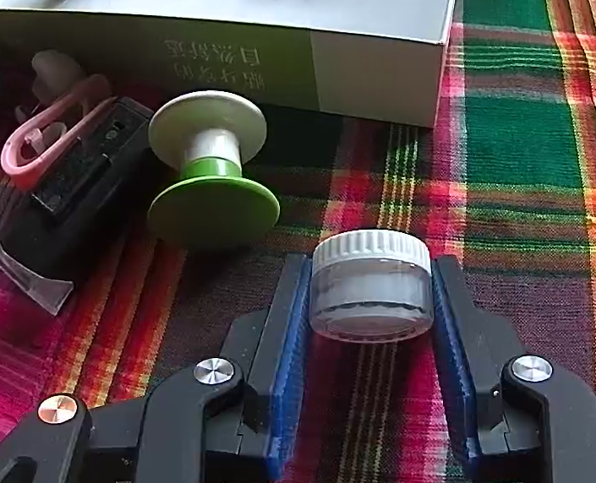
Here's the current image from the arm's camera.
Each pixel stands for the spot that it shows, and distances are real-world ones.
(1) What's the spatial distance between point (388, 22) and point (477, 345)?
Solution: I get 141 mm.
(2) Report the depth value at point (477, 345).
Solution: It's roughly 85 mm from the lens.
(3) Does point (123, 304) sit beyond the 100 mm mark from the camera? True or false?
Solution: True.
